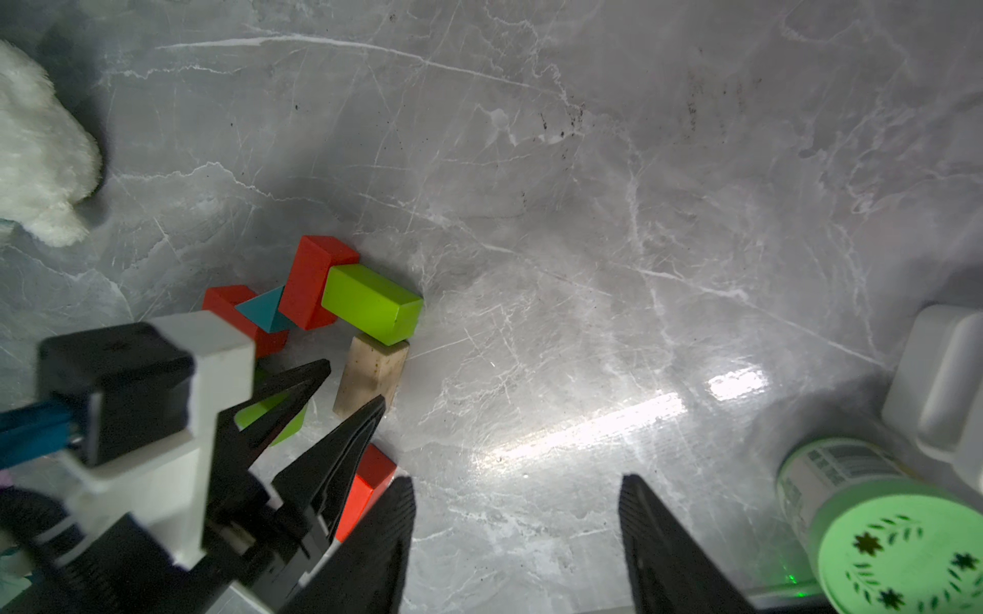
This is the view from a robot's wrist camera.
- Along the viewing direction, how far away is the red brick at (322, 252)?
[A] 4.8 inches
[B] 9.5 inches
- B
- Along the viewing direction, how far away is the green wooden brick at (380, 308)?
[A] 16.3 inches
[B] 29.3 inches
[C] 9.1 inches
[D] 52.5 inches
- C
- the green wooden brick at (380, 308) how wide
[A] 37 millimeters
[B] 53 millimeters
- A
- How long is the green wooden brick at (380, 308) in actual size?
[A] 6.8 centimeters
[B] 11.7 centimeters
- A
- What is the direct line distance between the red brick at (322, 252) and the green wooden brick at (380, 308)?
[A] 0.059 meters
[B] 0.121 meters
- A
